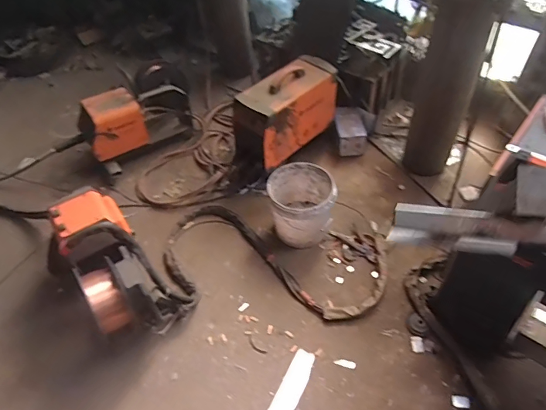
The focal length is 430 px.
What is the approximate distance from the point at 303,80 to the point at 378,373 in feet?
3.874

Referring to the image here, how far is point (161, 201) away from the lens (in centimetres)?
196.1

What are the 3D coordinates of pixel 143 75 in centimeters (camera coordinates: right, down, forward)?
(-63.3, -63.6, 211.0)

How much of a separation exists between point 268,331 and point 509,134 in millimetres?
1561

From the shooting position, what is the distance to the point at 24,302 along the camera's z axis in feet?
5.482

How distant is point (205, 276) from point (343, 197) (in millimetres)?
691

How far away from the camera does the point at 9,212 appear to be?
192.3cm

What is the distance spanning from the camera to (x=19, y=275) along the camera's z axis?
173.6cm

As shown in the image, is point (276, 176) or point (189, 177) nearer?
point (276, 176)

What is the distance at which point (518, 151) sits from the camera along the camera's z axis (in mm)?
1131

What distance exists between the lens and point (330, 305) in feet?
5.154

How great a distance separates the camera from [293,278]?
166.4 cm

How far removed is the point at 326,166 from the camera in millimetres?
1998

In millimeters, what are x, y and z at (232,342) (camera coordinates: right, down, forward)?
(-143, 486, 1517)

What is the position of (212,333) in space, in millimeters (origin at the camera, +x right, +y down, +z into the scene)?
(-215, 461, 1544)

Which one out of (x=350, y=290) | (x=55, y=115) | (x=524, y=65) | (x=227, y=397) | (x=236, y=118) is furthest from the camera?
(x=55, y=115)

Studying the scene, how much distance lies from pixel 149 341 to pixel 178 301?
0.167 meters

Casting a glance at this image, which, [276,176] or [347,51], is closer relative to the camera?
[276,176]

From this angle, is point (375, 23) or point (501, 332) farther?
point (375, 23)

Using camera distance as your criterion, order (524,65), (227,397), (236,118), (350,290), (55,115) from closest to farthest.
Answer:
1. (227,397)
2. (350,290)
3. (236,118)
4. (524,65)
5. (55,115)

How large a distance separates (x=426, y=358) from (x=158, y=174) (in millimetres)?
1417

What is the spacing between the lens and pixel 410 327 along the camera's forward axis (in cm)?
152.2

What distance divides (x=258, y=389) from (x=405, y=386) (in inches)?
18.82
